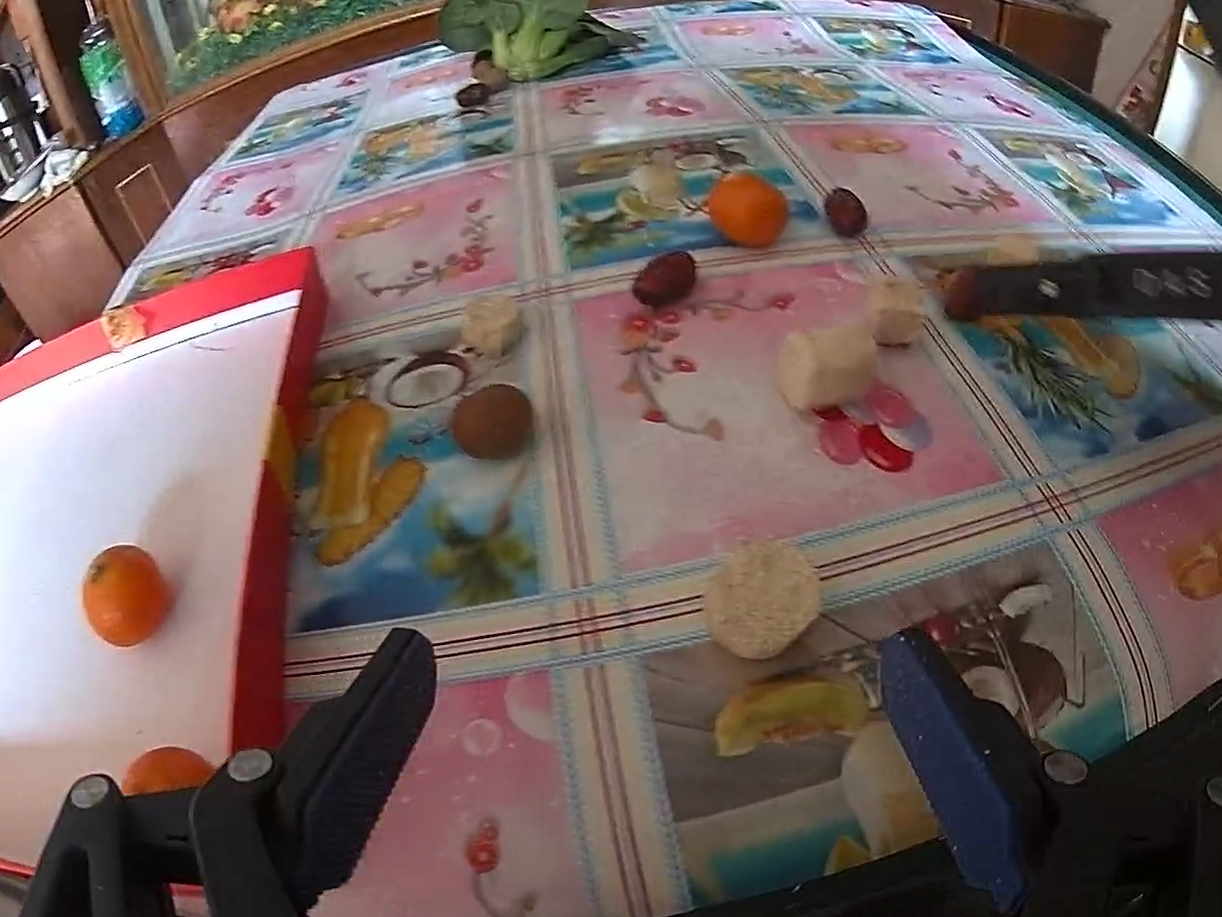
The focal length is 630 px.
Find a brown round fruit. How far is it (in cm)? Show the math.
Pixel: (488, 420)
Edges: (453, 436), (532, 410)
Size in pixels = sqrt((532 - 453)**2 + (436 - 410)**2) = 83 px
Physical size ~ 2.6 cm
Depth = focal length * physical size / size in pixels = 630 * 2.6 / 83 = 19.7 cm
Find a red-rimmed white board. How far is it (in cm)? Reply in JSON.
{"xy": [158, 443], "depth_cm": 20.5}
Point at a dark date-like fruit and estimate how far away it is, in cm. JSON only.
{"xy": [664, 281], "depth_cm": 23.4}
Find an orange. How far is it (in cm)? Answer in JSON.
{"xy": [744, 206], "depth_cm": 24.5}
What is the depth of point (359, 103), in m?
0.476
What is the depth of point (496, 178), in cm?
32.7
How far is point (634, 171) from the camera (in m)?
0.317
